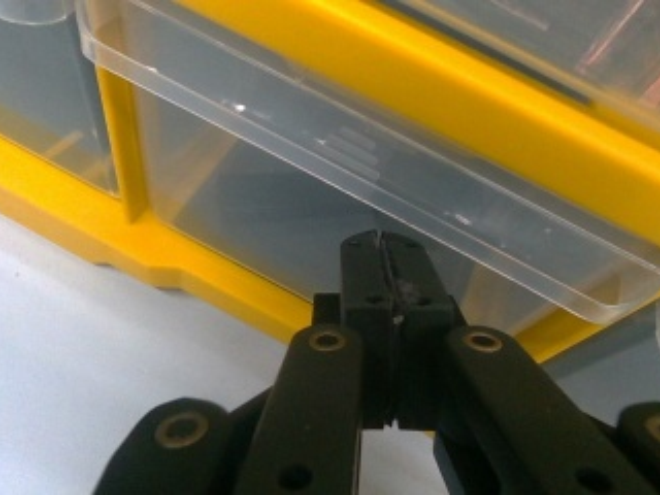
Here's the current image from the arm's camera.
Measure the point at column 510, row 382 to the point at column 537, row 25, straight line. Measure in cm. About 5.1 centimetres, straight-line.
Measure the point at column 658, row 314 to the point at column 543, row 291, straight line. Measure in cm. About 2.1 centimetres, straight-line.
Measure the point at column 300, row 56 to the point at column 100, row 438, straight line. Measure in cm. About 12.3 centimetres, straight-line.
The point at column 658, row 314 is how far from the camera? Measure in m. The camera is 0.081 metres from the point at column 658, row 314.
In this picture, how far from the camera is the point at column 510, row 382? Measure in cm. Looks like 6.3 centimetres.
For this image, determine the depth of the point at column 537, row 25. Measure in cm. Maybe 6.3 centimetres.
